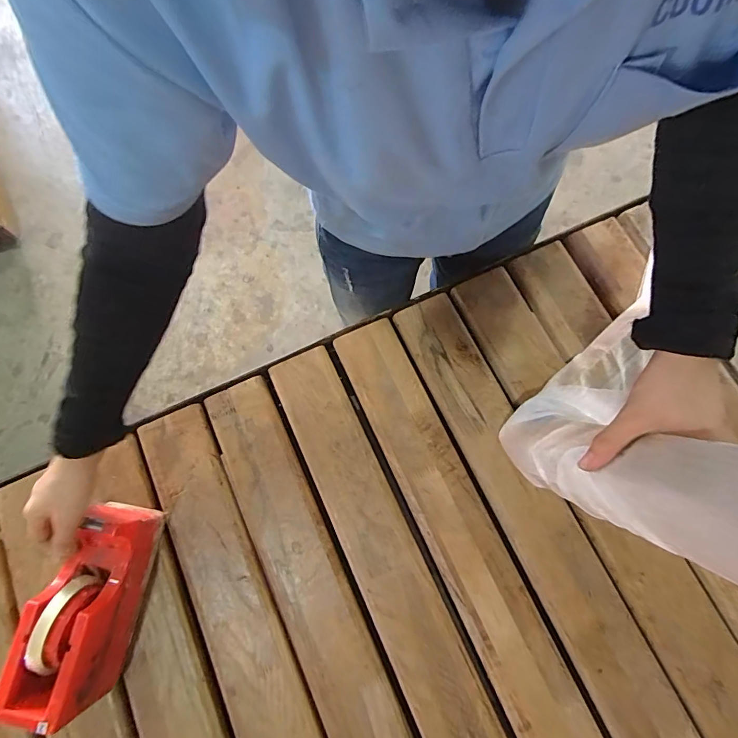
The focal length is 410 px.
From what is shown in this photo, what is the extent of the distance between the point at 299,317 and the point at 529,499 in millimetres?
1013

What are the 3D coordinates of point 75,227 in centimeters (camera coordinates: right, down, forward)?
(-111.9, -53.6, 151.5)

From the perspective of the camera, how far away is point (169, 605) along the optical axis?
1.647 ft

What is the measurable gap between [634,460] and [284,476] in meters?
0.398

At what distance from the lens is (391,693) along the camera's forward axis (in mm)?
486

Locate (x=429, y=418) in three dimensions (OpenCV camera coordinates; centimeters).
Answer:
(8.5, 6.9, 57.2)

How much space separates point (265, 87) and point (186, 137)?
0.062 metres

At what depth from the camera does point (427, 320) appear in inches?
24.32

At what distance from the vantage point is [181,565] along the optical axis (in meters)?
0.514

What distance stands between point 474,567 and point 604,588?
168 mm

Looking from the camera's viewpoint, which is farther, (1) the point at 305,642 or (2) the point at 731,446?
(1) the point at 305,642

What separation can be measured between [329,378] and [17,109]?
2.130 meters

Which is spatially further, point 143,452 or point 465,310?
point 465,310

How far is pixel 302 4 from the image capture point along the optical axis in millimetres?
163

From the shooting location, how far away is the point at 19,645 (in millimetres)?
396

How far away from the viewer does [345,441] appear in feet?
1.837

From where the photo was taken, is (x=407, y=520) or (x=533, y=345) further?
(x=533, y=345)

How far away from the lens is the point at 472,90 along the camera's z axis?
19.4 cm

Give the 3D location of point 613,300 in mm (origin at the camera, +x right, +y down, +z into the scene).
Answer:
(372, -104, 630)

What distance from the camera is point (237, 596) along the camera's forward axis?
50.5 centimetres

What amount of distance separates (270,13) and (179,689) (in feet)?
2.151
